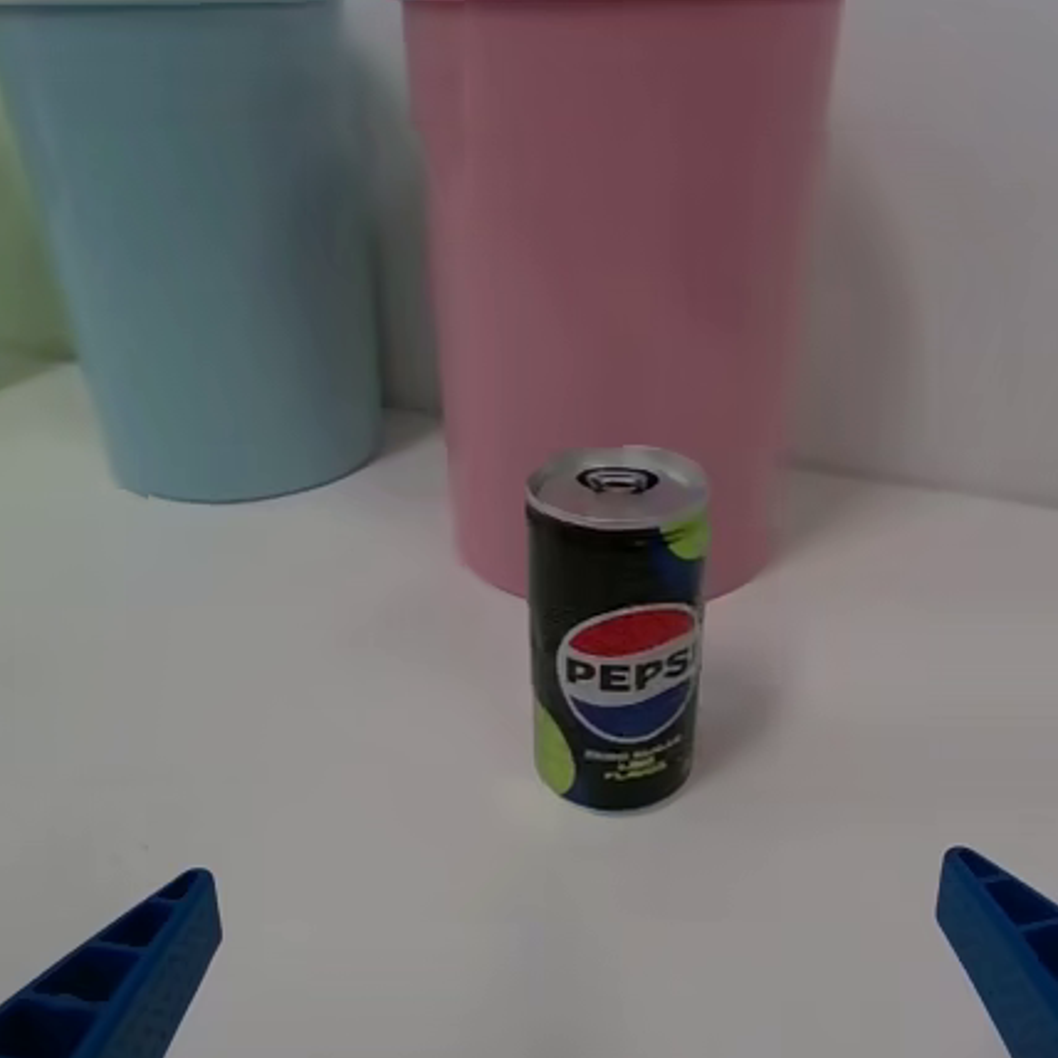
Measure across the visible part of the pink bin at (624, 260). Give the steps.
Real span ≈ 14.3 cm
Opposite edges: (431, 291), (802, 291)
Span in pixels = 802 - 431 = 371 px
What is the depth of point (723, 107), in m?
0.308
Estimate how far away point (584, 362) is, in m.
0.355
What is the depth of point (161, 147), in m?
0.405
